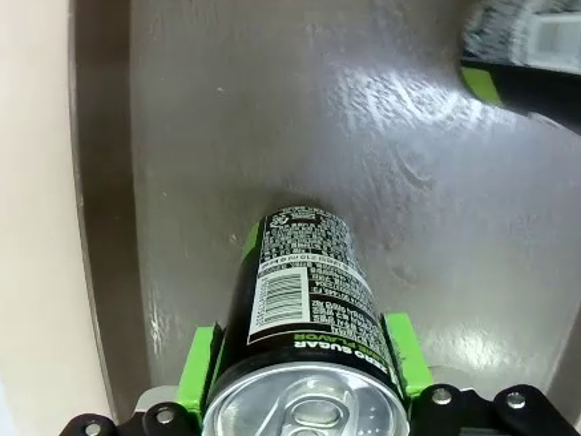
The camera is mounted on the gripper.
Which one is closer to the lens, the spot at 221,25 or the slim black Pepsi can near 305,326, in this image?
Answer: slim black Pepsi can near 305,326
Range to the spot at 174,422 (cm)?
Answer: 9.9
Need depth of the spot at 287,117 from the camera. Measure in cm.
Answer: 20.8
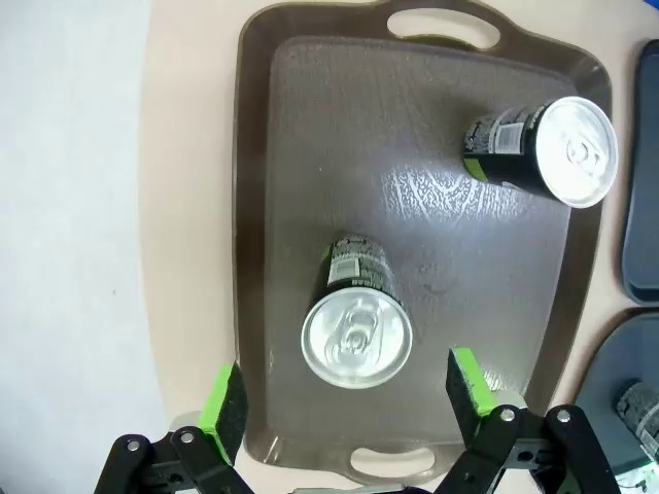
Which one is closer to the lens, the spot at 184,230 or the Pepsi can near 357,333, in this image?
Answer: Pepsi can near 357,333
Range to the brown tray near 310,154 (cm)?
Answer: 26.5
Need depth of the spot at 565,292 from the camera. Measure in cm.
Answer: 27.7
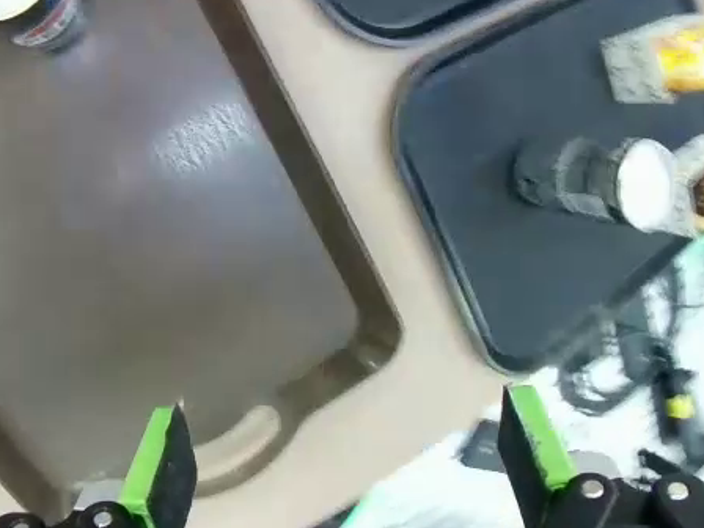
Which one is closer to the lens, the brown tray near 165,260 or the spot at 580,366, in this image?
Answer: brown tray near 165,260
Range to the spot at 355,310 (cm)?
Answer: 38.7
Need depth of the spot at 505,96 from the camera. Measure in cm.
Answer: 38.5
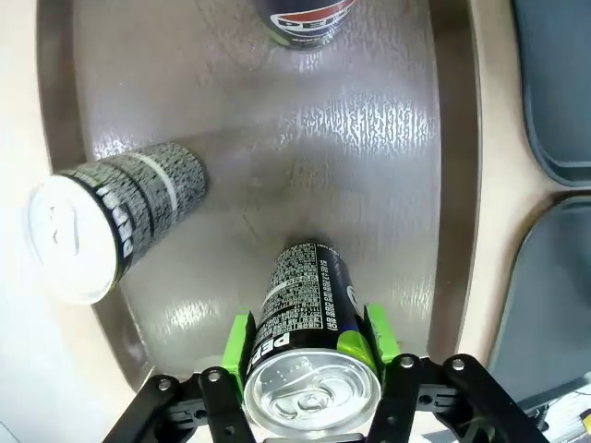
Which one is closer to the lens, the brown tray near 369,138 or the can near 309,309, in this image?
Answer: can
Range to the spot at 450,206 (cm)?
Answer: 21.3
Need depth of the spot at 134,243 from the camera. Measure in cm.
Answer: 11.8
